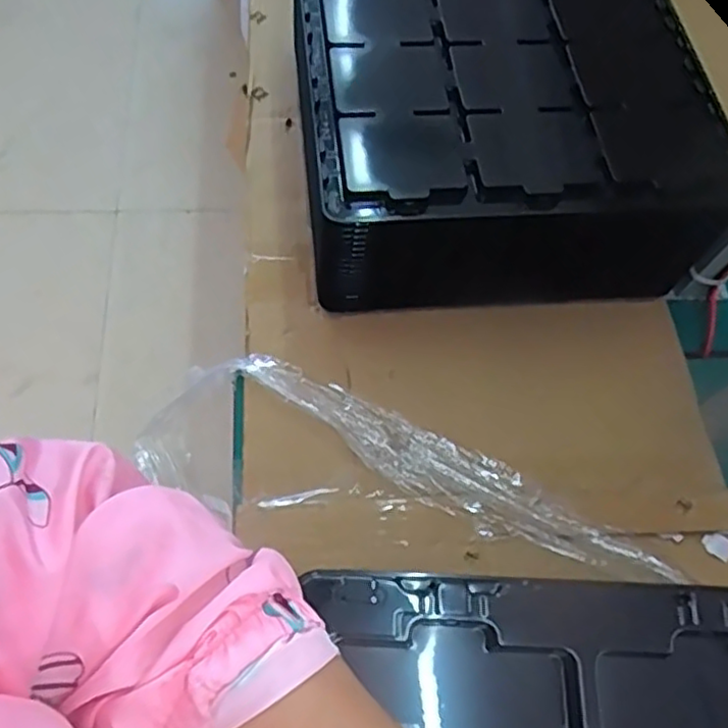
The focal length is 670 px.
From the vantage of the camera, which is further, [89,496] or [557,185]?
[557,185]

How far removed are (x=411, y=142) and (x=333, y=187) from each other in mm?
73

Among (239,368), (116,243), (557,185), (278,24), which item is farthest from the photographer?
(116,243)

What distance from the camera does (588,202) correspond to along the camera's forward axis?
0.544 m

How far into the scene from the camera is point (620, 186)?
541 mm

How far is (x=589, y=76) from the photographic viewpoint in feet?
1.937

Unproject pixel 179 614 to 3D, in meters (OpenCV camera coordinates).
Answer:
(-0.062, 0.084, 0.223)

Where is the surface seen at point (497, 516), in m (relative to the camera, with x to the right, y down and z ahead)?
(0.106, 0.122, 0.544)

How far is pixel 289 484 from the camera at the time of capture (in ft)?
1.854

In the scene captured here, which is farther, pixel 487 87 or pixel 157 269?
pixel 157 269

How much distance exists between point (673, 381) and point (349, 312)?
305mm

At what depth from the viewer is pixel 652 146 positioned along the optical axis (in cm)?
56.2

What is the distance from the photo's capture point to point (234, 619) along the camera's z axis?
22.8 cm

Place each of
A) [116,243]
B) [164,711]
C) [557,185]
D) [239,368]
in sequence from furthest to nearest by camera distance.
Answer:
[116,243] > [239,368] > [557,185] > [164,711]

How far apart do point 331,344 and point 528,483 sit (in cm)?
20.9

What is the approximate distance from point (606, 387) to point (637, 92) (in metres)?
0.261

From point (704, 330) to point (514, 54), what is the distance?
31.9 cm

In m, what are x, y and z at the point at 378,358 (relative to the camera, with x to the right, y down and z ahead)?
(0.013, -0.005, 0.608)

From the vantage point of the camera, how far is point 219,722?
213 mm

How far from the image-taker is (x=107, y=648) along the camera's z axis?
0.220 metres

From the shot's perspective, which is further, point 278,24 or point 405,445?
point 278,24

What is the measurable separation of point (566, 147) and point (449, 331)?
0.186 meters

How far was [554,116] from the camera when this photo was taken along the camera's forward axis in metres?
0.569
